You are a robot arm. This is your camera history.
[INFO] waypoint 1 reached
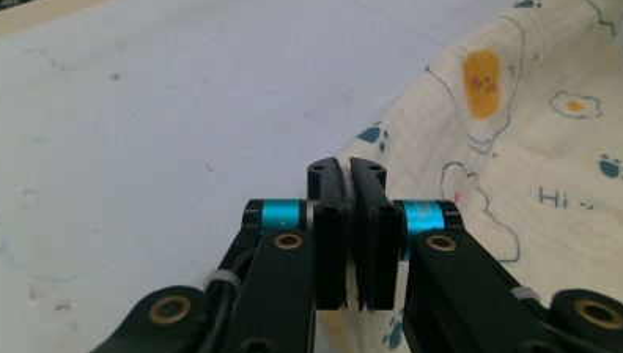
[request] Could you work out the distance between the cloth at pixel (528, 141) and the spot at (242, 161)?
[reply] Around 0.165 meters, point to point.
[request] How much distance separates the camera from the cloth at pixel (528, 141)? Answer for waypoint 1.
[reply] Around 0.199 meters.
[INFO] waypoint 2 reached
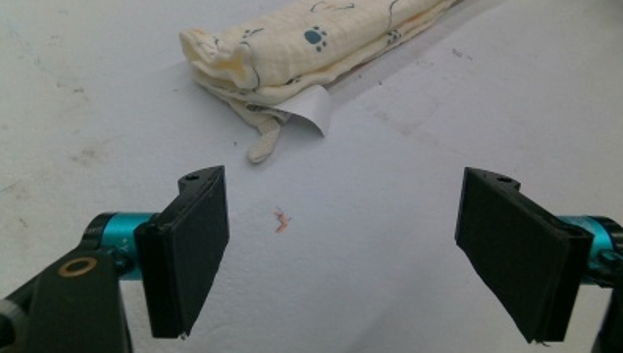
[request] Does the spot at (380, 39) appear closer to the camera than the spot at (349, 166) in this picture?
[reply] No.
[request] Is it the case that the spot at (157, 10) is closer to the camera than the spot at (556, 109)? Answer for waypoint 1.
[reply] No.
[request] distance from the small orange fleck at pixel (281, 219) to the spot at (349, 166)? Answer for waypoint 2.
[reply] Approximately 0.048 meters.
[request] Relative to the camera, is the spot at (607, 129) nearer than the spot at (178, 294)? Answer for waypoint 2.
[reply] No.
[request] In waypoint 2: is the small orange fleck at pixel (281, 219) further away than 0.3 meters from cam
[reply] No.
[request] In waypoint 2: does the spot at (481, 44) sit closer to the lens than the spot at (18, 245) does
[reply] No.
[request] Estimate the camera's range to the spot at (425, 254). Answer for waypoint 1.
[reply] Estimated at 0.068 meters.
